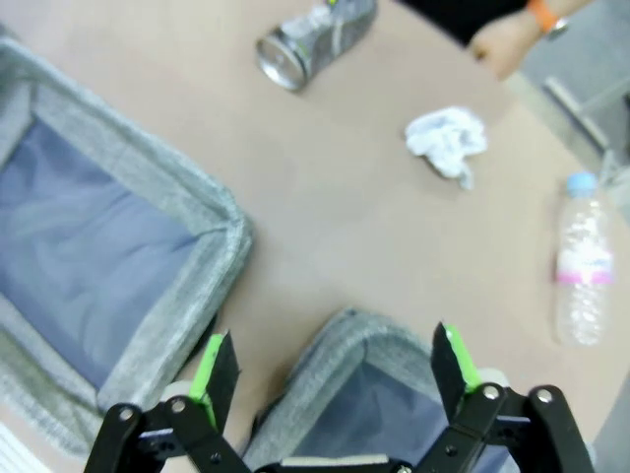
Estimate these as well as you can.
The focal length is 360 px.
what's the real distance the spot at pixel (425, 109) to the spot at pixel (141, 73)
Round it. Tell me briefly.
About 0.26 m apart.
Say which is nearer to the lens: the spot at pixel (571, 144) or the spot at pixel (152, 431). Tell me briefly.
Going with the spot at pixel (152, 431).
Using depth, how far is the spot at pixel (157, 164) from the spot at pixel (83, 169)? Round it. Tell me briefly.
About 0.08 m, straight-line.
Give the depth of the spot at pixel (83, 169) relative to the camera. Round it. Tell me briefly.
Somewhere near 0.26 m.
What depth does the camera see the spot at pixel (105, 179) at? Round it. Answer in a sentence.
The camera is 0.26 m from the spot at pixel (105, 179).
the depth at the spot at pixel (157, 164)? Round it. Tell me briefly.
Approximately 0.25 m.
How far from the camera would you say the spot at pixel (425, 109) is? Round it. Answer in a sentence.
It's about 0.31 m away.
